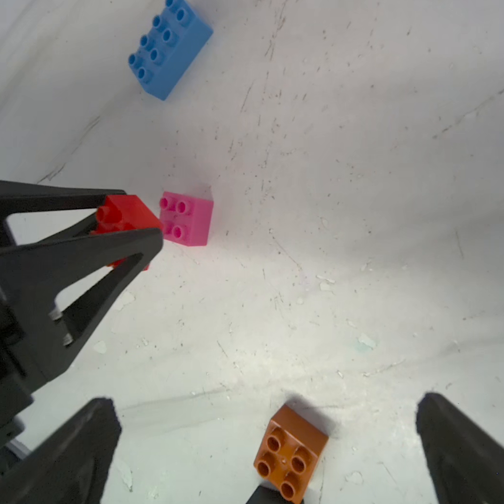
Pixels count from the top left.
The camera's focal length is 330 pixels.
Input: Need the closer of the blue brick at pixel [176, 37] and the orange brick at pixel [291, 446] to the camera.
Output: the orange brick
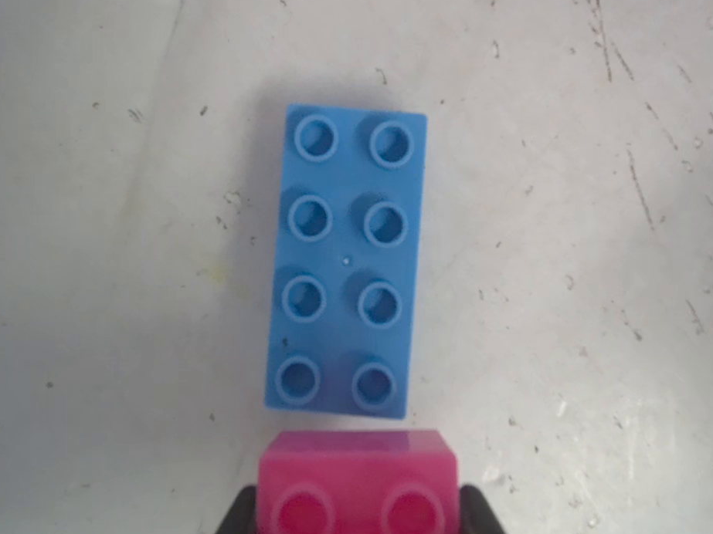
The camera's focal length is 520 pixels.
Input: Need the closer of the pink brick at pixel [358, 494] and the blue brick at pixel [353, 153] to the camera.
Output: the pink brick
